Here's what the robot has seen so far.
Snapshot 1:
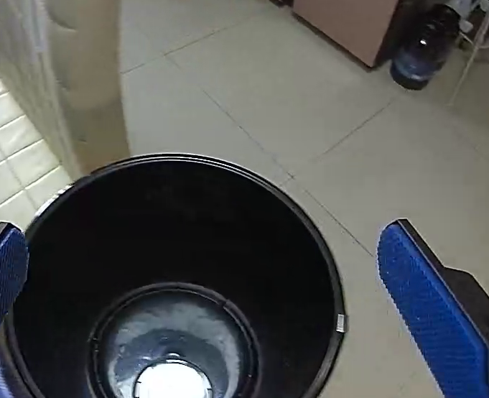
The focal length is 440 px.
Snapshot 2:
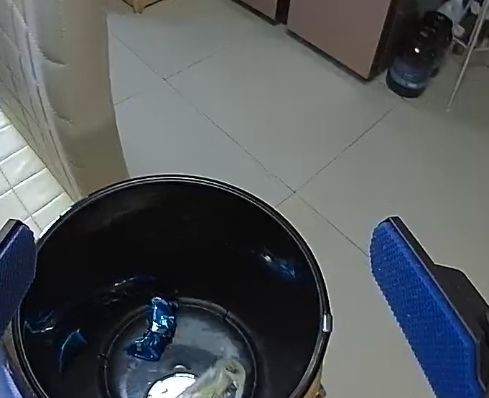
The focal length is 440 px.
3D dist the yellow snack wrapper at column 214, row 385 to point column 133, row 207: 0.2 m
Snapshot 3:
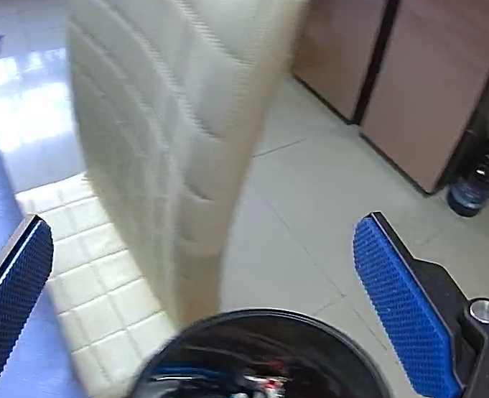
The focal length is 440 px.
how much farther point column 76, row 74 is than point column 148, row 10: 0.2 m
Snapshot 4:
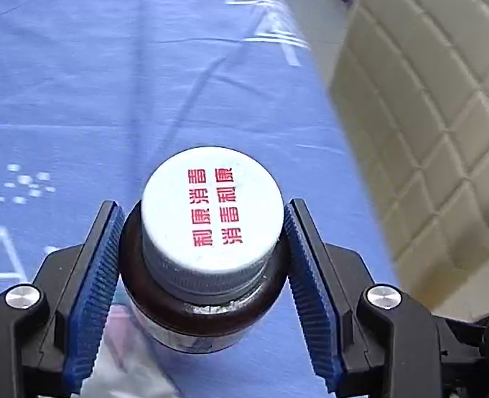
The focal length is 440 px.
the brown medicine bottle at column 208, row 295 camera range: 0.1 m
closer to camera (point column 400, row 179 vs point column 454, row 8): point column 454, row 8
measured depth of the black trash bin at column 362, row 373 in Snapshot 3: 0.4 m
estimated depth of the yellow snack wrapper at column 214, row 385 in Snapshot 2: 0.5 m
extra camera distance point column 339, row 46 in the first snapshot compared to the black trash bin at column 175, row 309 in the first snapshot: 1.0 m
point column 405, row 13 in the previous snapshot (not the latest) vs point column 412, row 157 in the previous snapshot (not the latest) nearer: point column 405, row 13 in the previous snapshot (not the latest)
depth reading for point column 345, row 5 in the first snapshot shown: 1.3 m
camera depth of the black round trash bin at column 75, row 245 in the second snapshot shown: 0.4 m
